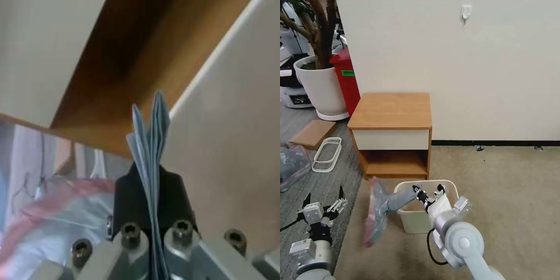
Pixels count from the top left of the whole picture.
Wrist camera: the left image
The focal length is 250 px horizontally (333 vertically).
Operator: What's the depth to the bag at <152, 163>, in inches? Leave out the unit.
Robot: 4.8
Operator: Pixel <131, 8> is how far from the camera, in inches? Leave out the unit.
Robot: 27.9
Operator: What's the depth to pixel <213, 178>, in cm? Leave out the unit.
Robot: 31.9
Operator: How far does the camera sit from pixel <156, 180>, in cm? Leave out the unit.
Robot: 11.8
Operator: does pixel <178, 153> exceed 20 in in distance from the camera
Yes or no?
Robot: No
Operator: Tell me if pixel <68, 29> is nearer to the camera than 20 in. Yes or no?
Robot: Yes
